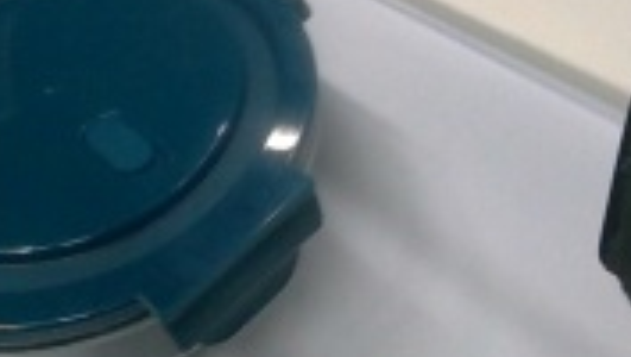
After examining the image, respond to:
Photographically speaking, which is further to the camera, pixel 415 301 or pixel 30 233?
pixel 415 301

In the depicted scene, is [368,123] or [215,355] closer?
[215,355]

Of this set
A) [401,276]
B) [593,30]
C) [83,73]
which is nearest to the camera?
[83,73]

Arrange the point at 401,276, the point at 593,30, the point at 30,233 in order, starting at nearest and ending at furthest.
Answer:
the point at 30,233 < the point at 401,276 < the point at 593,30

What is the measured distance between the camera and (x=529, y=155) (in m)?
0.275

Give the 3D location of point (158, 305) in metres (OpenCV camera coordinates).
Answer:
(-0.034, 0.027, 0.168)

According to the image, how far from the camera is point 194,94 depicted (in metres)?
0.204

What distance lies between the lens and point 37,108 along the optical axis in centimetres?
20.6

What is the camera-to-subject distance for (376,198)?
0.880 feet

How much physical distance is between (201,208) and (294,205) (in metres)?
0.022

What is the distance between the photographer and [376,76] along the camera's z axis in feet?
0.995

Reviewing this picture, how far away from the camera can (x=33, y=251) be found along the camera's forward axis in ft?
0.582

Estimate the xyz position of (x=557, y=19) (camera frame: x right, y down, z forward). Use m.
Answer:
(0.089, -0.060, 0.298)

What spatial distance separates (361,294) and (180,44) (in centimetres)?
9.4

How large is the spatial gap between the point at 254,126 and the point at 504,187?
0.106 metres

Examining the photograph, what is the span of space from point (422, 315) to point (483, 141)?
0.238 feet

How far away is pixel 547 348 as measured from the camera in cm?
23.3

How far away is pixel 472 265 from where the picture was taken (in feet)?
0.822

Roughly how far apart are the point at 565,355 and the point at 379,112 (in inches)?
4.13

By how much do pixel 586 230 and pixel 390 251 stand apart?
6.1cm

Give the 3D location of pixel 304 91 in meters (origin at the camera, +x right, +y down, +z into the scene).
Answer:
(-0.003, -0.023, 0.203)

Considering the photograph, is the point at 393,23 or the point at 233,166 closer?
the point at 233,166

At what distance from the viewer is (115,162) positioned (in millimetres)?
191
